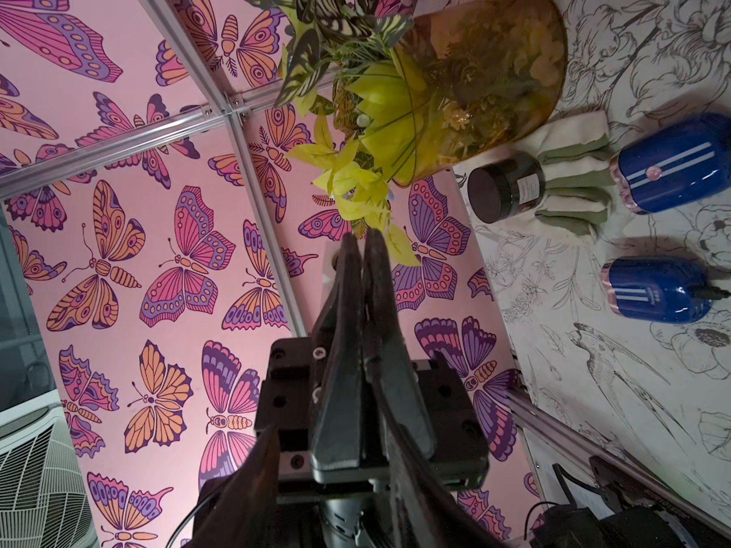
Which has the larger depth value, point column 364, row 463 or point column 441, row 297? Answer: Point column 441, row 297 is the farther one.
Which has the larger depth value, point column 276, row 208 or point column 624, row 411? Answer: Point column 276, row 208 is the farther one.
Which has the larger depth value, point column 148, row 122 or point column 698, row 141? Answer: Point column 148, row 122 is the farther one.
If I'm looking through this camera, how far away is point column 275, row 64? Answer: Point column 275, row 64 sits about 591 millimeters away.
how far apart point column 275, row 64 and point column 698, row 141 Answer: It comes to 622 millimeters.
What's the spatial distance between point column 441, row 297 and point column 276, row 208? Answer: The distance is about 406 millimeters.
